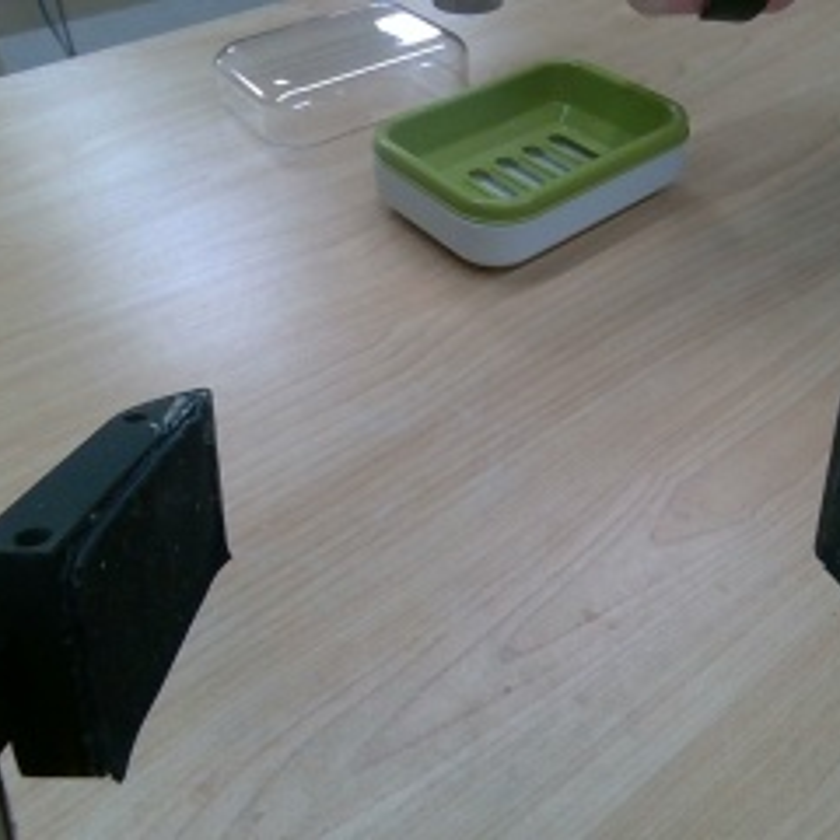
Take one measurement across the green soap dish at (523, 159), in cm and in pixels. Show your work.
True size ~ 13.5 cm
Opposite edges: (401, 210), (677, 109)
Size in the image = sqrt((677 - 401)**2 + (210 - 109)**2) = 294 px
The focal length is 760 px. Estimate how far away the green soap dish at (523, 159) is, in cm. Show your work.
Distance from the camera = focal length * true size / size in the image = 760 * 13.5 / 294 = 34.9 cm
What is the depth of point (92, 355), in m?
0.30
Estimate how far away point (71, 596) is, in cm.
6.5
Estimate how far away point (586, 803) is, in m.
0.19
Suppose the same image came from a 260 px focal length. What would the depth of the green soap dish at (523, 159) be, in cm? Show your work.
Distance from the camera = focal length * true size / size in the image = 260 * 13.5 / 294 = 11.9 cm
